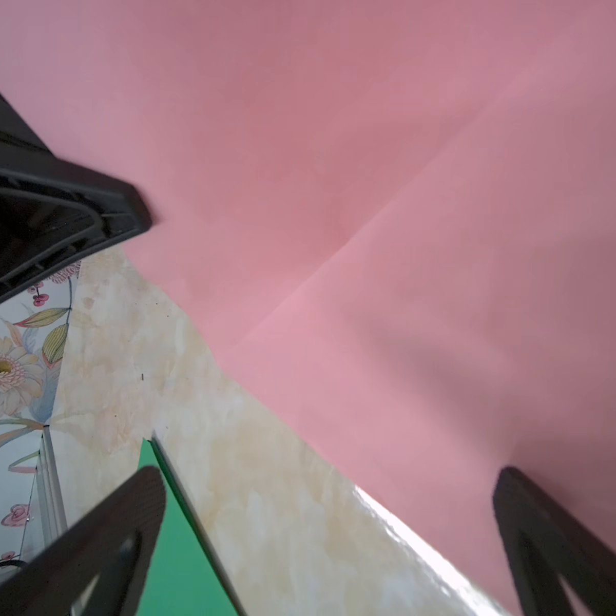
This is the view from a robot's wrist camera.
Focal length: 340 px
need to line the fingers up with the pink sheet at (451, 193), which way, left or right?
right
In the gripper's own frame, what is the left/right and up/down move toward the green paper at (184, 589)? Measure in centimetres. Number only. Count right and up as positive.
(-8.5, -14.5)
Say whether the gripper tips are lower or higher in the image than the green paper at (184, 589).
higher
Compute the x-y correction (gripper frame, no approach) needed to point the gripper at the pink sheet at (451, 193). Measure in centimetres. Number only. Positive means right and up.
(3.6, 6.7)
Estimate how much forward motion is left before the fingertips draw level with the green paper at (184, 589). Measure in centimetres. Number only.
4.5
